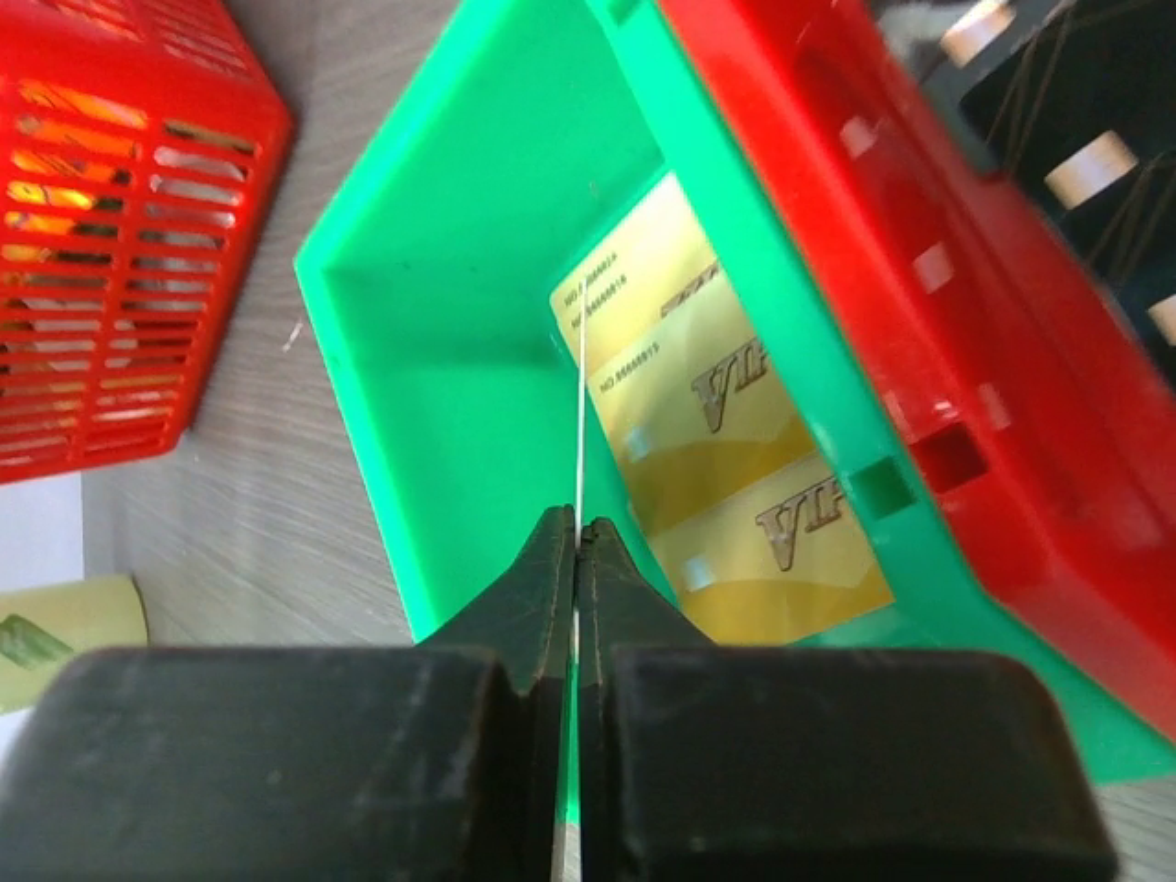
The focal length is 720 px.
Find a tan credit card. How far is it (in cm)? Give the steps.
Location: (768, 568)
Endpoints: (734, 497), (804, 635)
Span in the image = sqrt((804 - 734)**2 + (635 - 497)**2) = 155 px
Physical span ~ 3.9 cm
Distance = focal length * physical span / span in the image = 720 * 3.9 / 155 = 18.1 cm
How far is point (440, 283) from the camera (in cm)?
20.8
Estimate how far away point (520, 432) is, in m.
0.211
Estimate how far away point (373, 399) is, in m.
0.184
